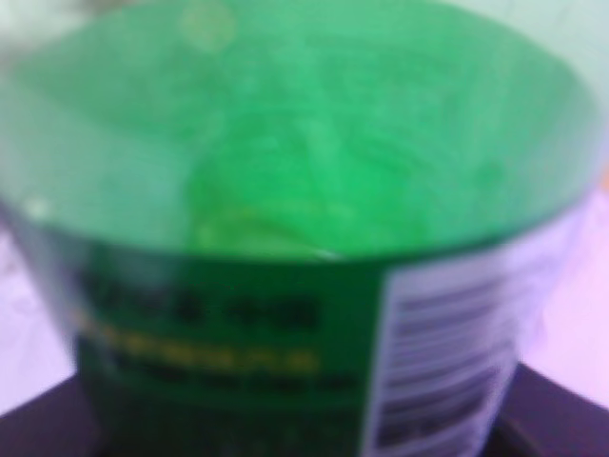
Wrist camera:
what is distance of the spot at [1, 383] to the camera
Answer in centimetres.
approx. 19.0 centimetres
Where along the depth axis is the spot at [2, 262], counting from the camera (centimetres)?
approx. 21.4 centimetres
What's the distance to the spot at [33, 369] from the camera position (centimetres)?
approx. 20.1 centimetres
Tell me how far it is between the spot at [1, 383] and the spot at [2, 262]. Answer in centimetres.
approx. 5.4 centimetres
